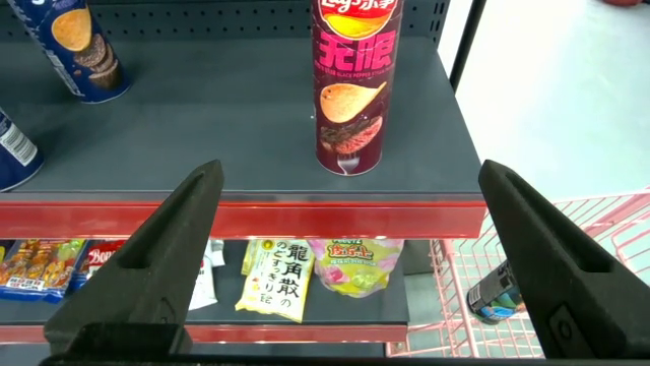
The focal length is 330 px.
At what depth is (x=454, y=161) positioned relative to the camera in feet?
1.057

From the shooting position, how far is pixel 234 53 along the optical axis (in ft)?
1.565

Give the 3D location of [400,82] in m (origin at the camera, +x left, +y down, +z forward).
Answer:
(-0.094, -0.124, 0.414)

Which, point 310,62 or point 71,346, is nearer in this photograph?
point 71,346

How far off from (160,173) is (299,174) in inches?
5.26

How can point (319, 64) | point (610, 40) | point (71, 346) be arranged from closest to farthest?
point (71, 346)
point (319, 64)
point (610, 40)

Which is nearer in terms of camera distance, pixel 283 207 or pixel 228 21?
pixel 283 207

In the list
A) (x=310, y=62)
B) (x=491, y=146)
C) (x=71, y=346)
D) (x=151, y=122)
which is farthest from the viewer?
(x=491, y=146)

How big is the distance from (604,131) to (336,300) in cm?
195.4

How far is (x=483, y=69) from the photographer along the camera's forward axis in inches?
83.20

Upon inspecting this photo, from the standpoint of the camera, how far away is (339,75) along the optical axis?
229 mm

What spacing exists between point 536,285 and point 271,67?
1.381ft

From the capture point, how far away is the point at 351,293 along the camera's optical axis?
2.155 feet

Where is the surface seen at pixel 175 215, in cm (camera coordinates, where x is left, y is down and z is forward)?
(4.3, 0.9, 9.7)

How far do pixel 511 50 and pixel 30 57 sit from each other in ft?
8.222

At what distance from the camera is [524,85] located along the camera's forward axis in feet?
6.704

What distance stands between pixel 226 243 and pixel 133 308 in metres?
0.708

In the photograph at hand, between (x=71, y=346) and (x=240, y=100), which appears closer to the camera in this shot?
(x=71, y=346)

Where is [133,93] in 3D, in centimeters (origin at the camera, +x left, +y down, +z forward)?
(23.8, -11.3, 41.7)

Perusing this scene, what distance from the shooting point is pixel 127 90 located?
42.1 centimetres

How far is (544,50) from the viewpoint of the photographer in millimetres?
2238

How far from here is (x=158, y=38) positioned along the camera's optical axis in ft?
1.654

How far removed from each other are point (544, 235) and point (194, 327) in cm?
69.7
